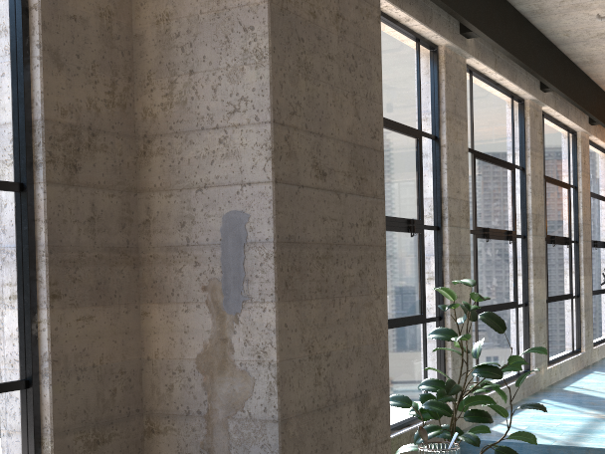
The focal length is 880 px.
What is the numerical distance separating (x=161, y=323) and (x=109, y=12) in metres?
1.10

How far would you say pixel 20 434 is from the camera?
2789 millimetres

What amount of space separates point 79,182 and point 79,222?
0.13 m

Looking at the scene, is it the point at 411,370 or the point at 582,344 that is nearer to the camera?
the point at 411,370

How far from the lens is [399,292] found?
216 inches

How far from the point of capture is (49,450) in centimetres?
281

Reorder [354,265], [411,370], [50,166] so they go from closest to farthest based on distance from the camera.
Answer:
[50,166], [354,265], [411,370]

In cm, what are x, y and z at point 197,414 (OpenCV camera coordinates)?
(-37, 66, 308)

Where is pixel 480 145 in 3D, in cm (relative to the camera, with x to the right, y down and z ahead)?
(141, -64, 701)

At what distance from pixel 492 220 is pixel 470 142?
773 mm

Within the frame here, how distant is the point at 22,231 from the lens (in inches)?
112

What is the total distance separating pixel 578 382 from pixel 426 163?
148 inches

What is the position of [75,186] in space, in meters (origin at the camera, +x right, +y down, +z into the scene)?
(-0.75, -0.13, 2.97)

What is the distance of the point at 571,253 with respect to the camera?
974cm

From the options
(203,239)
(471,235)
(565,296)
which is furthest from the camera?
(565,296)

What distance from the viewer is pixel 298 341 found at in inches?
120

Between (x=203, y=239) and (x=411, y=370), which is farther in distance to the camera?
(x=411, y=370)

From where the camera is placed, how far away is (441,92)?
6161 millimetres

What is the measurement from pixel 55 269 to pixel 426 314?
11.2 feet

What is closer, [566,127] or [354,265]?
[354,265]

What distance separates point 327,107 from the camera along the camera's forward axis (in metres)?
3.33

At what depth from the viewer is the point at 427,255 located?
591cm

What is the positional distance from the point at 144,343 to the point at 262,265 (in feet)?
1.89
